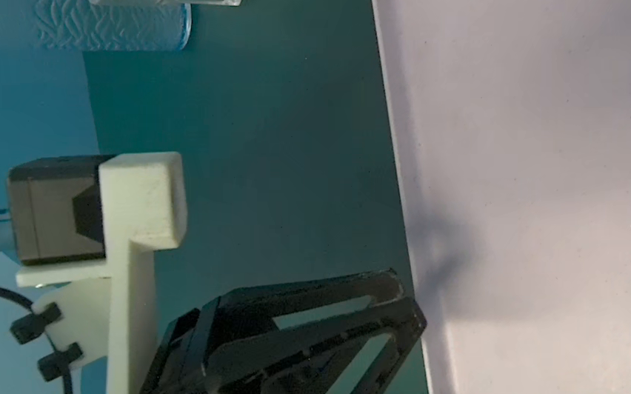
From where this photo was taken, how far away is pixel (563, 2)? roughly 17.3 cm
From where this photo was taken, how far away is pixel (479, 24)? roughly 21.1 cm
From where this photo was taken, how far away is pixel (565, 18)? roughly 17.3 cm
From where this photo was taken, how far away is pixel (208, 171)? roughly 50.9 cm
